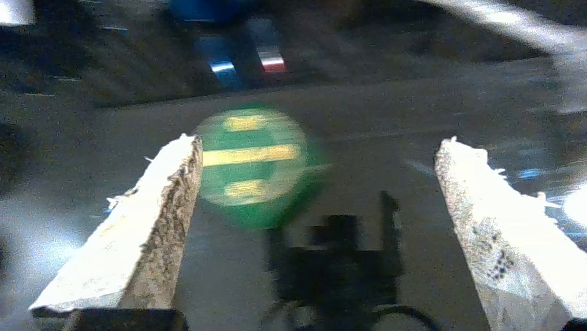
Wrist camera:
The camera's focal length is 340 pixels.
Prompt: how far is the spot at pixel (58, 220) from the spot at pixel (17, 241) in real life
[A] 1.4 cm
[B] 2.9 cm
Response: B

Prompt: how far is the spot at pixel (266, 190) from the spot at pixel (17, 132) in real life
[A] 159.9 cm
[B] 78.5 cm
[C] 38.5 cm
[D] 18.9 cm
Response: D

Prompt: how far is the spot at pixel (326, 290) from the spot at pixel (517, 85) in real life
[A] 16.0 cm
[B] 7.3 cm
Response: A

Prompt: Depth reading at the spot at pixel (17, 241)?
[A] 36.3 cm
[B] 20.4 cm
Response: B

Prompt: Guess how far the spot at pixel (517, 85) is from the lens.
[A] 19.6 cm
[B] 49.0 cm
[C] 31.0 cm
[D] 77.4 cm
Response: A

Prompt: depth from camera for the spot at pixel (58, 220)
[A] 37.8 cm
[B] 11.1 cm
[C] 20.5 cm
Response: C

